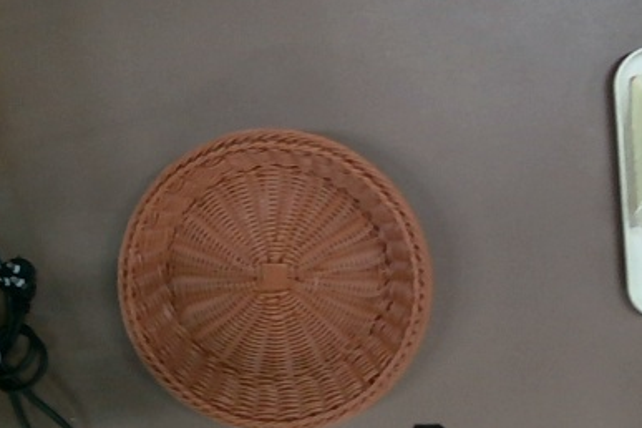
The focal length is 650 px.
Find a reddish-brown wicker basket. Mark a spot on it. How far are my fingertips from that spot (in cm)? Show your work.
Where the fingertips would meet: pixel (270, 418), depth ≈ 16.3 cm
Reddish-brown wicker basket: pixel (274, 266), depth ≈ 64.2 cm
Forward = object depth - fingertip depth = 64.2 - 16.3 = 47.9 cm
Right of the fingertips ≈ -3.1 cm
Down from the fingertips ≈ 0.1 cm
Distance = sqrt(forward^2 + right^2 + down^2) = sqrt(47.9^2 + (-3.1)^2 + 0.1^2) = 48.0 cm
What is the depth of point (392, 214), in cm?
59.5
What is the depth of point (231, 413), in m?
0.633
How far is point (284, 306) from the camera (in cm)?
64.9
